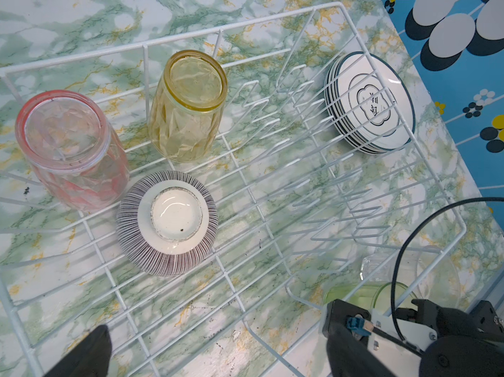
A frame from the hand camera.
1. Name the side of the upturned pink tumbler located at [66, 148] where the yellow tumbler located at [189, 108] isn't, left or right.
left
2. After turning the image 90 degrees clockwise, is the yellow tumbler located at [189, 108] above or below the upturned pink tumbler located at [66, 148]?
below
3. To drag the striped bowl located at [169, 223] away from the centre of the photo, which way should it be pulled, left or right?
left
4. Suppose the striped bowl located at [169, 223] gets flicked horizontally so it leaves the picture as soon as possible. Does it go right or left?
left
